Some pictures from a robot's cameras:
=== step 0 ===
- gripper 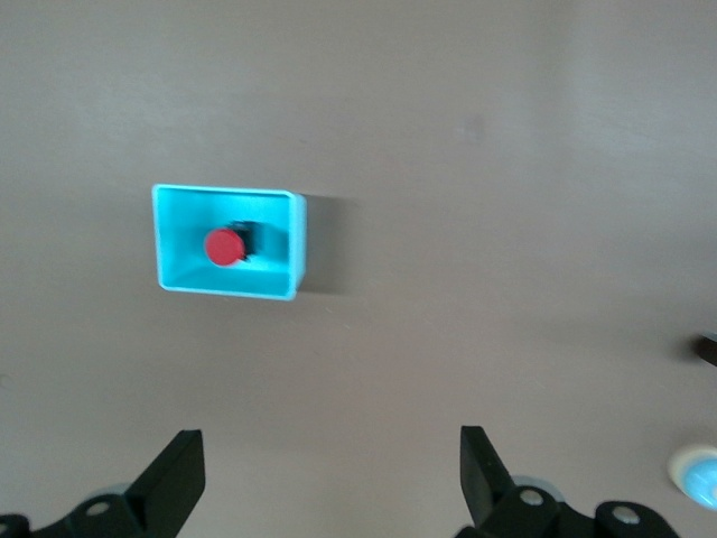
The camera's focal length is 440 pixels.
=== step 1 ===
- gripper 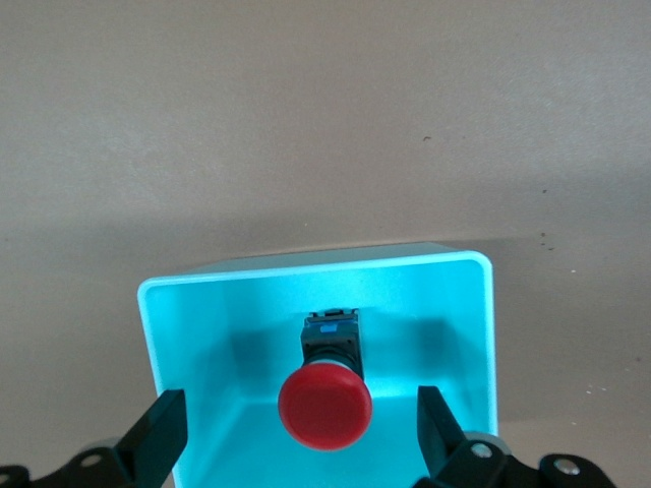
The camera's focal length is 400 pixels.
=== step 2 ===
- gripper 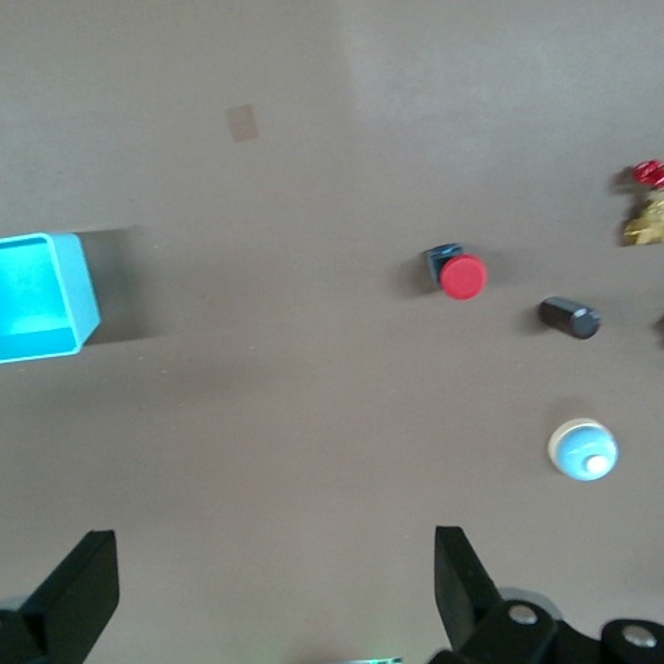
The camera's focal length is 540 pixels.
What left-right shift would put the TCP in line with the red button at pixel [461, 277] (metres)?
Right: 0.134 meters

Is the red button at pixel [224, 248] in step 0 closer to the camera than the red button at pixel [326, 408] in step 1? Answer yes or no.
No

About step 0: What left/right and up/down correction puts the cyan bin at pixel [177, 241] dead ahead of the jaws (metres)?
Left: 0.188 meters, then up: 0.070 meters

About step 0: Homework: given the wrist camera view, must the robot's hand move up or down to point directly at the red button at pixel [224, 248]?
Up

